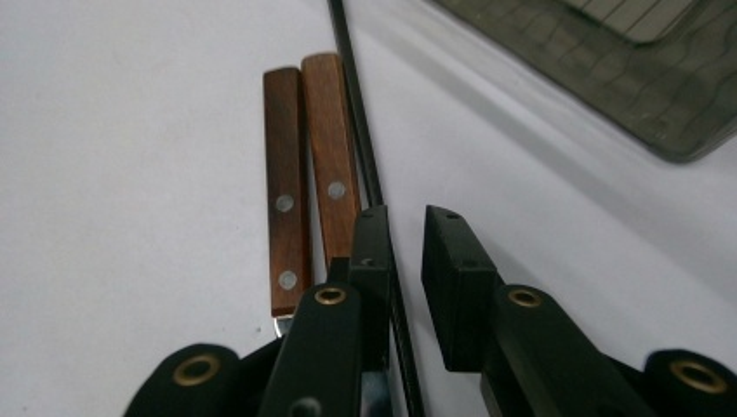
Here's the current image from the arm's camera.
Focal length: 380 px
please estimate depth for the thin black chopstick seen at [362, 131]
Use millimetres. Just the number.
=> 146
Now determine: point [105, 325] or point [397, 330], which is farther from the camera?
=> point [105, 325]
Which sits closer to the camera, point [405, 278] or point [461, 308], in this frame?
=> point [461, 308]
does the camera sit more than 88 millimetres from point [692, 318]
(Y/N)
=> Y
